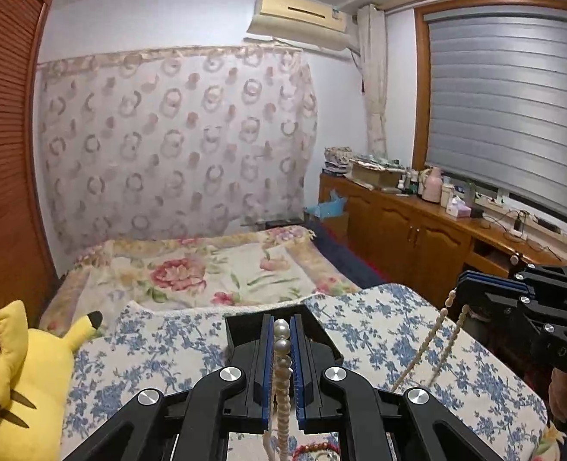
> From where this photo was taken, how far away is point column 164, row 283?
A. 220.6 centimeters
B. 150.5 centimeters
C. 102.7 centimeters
C.
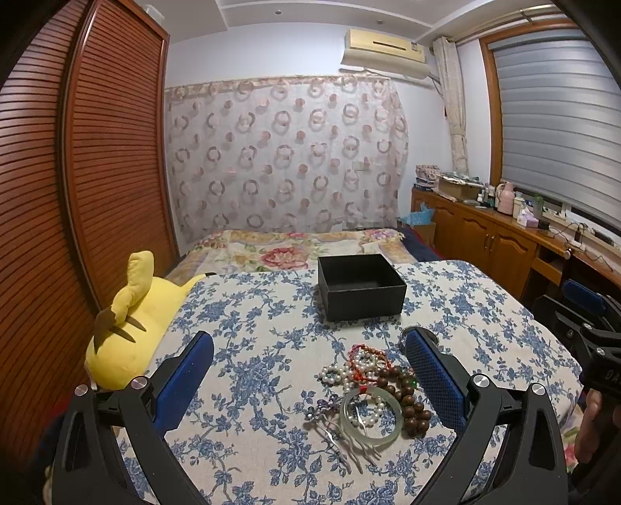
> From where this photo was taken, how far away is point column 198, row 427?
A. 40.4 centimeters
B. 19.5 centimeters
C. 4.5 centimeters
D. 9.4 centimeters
B.
